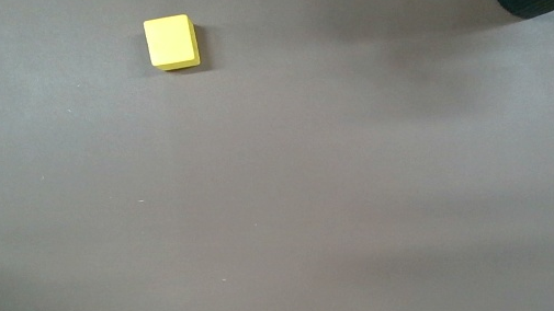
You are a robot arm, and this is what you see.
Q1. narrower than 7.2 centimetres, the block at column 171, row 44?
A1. yes

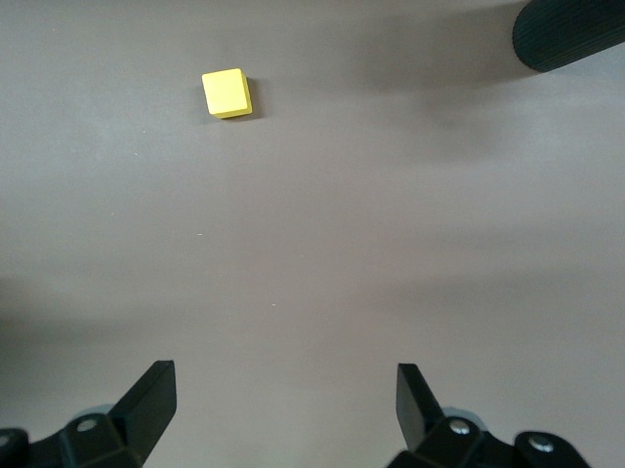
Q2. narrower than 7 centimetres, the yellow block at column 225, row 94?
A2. yes

